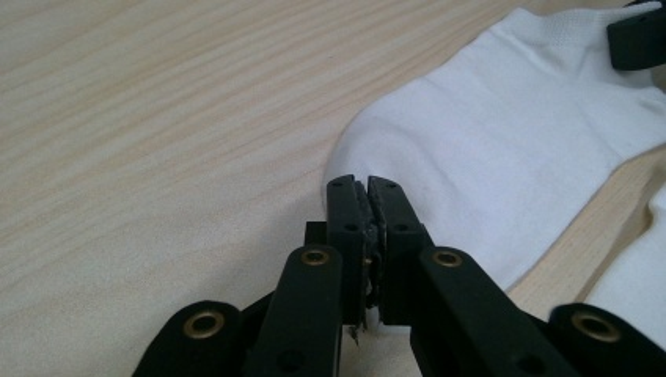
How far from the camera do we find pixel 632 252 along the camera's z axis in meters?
0.120

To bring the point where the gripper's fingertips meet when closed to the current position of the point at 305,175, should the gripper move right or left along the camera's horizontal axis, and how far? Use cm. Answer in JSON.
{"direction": "left", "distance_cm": 1.9}

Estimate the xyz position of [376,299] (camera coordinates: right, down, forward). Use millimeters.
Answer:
(10, 26, 80)

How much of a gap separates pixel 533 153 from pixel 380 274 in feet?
0.330

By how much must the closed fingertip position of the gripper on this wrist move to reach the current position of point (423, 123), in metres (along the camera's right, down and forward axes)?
(0.024, -0.032, 0.013)

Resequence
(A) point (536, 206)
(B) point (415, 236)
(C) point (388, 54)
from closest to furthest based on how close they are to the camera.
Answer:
(B) point (415, 236)
(A) point (536, 206)
(C) point (388, 54)

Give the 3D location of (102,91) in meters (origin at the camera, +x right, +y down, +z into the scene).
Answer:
(-0.087, -0.036, 0.127)

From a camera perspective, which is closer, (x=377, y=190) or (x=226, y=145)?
(x=377, y=190)

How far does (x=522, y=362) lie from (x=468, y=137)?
104mm

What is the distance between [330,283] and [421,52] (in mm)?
134

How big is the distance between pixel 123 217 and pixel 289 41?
9.9 centimetres

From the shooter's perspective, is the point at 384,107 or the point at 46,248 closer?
the point at 46,248

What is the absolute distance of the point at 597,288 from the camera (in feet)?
0.371

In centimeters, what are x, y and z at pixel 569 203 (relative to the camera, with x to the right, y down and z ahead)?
(9.2, 0.6, 13.2)

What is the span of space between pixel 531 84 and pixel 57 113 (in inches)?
7.68

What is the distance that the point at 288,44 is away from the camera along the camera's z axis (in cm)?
15.1

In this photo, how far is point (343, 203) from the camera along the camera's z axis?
84 mm

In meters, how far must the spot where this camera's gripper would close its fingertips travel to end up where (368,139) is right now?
0.024

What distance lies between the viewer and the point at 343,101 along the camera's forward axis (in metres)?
0.140

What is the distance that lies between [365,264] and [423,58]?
0.118 metres

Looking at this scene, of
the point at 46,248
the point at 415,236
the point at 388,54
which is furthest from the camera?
the point at 388,54

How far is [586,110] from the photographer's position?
0.505ft

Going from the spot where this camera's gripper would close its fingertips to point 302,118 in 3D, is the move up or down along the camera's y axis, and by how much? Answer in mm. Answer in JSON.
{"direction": "up", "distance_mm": 35}

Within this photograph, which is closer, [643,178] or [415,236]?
[415,236]

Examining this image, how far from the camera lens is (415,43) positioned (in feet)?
0.532

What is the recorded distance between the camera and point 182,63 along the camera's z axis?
0.138 meters

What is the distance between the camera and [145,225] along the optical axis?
107 mm
